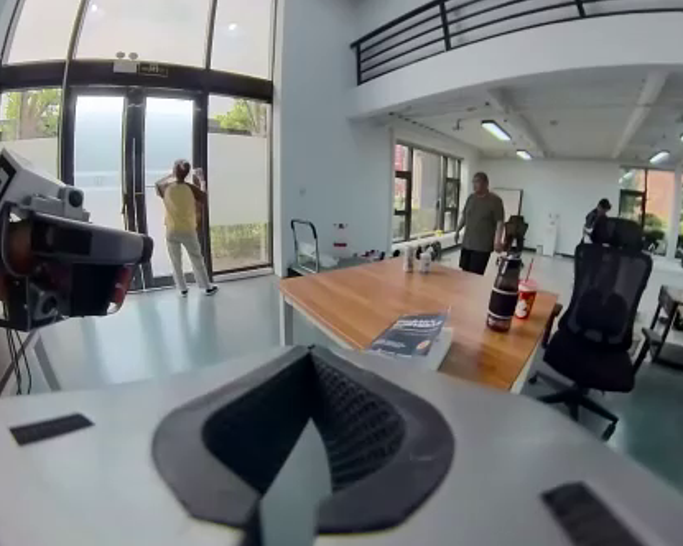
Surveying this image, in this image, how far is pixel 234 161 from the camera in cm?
284.7

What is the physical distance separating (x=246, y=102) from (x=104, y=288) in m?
3.546

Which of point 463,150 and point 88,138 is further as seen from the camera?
point 463,150

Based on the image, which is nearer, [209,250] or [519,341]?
[519,341]

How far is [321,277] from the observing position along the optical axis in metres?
1.320

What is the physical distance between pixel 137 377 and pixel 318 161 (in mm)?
3259

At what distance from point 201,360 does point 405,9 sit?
4.840 meters

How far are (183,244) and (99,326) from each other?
1.247m

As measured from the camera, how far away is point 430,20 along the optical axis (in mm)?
2098

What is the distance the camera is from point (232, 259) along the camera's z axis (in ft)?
10.659

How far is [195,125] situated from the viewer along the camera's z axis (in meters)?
2.359

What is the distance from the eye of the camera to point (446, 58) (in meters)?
2.052

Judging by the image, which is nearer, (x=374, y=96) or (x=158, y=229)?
(x=158, y=229)

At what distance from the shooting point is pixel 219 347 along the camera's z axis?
192.0 cm

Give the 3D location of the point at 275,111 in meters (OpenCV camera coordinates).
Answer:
(-0.860, -2.175, 2.818)

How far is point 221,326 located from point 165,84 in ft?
9.357

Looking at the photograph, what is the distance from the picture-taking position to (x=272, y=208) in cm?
330.6

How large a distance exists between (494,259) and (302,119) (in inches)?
211.99

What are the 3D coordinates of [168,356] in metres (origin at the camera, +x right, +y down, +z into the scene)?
(-1.343, 0.717, 1.704)

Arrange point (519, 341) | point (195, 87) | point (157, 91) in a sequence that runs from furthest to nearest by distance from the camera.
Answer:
1. point (195, 87)
2. point (157, 91)
3. point (519, 341)

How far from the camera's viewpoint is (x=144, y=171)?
217.3cm

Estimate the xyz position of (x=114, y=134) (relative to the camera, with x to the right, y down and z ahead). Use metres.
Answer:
(-2.550, -1.478, 1.824)

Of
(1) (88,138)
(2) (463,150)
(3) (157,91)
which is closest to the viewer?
(1) (88,138)
